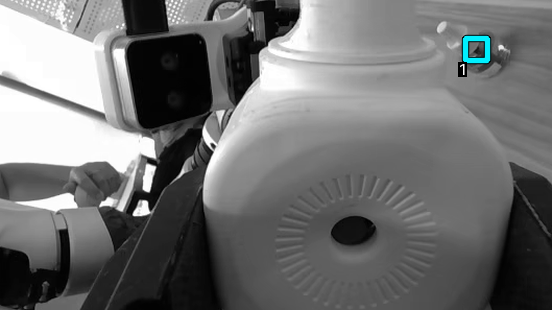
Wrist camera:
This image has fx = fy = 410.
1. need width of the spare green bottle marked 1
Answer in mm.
35 millimeters.
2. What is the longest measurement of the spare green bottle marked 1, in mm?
79 millimeters.
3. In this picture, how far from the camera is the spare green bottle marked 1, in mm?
402 millimeters.
